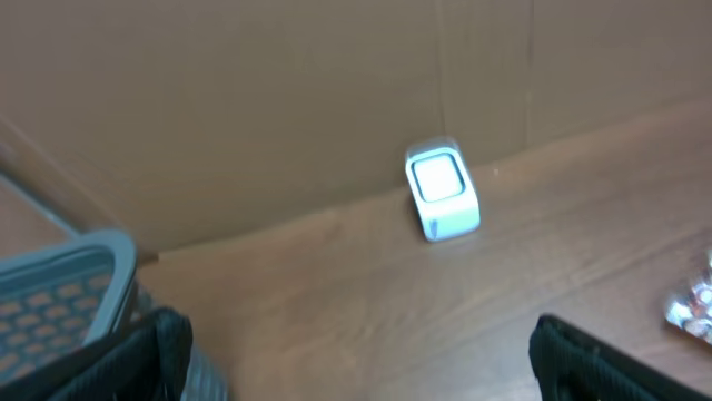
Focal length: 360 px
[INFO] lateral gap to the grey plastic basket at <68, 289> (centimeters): left: 29.9
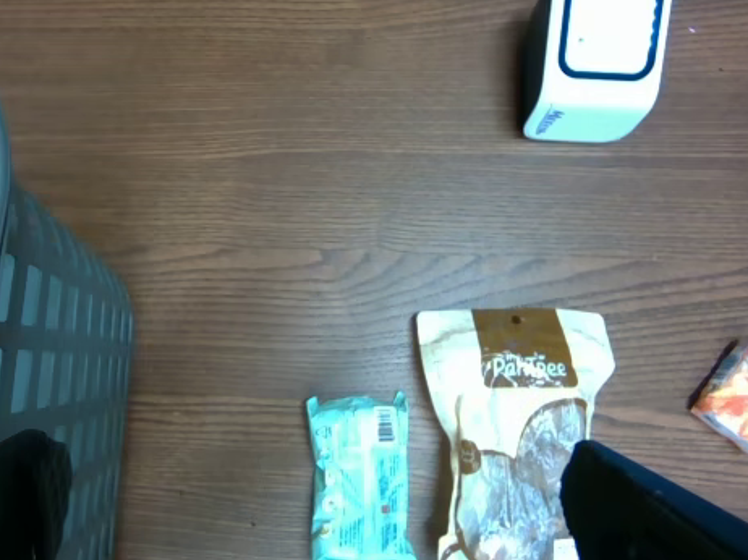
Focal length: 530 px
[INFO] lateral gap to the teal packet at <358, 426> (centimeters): right: 3.5
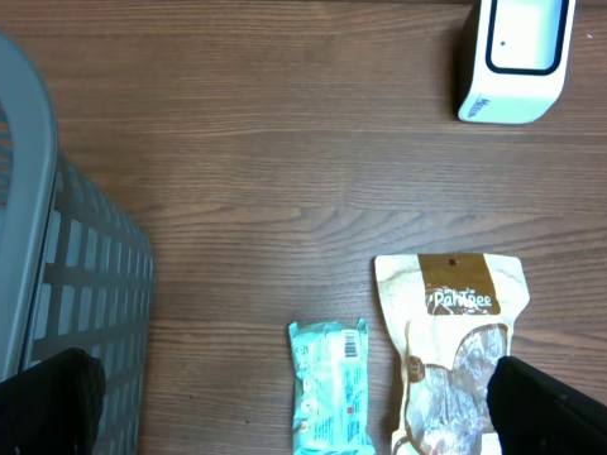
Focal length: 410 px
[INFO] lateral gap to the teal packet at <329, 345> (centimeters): right: 3.5
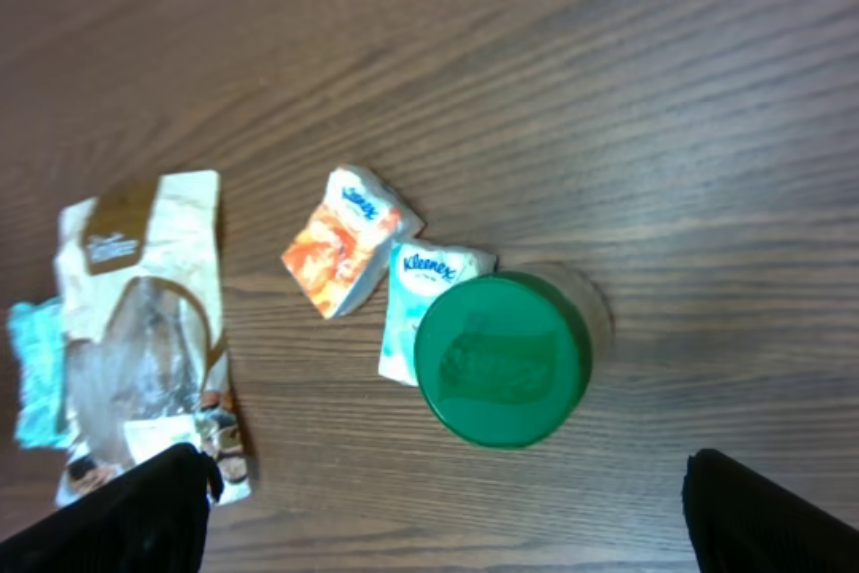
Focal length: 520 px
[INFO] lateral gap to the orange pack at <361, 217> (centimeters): left: 5.2
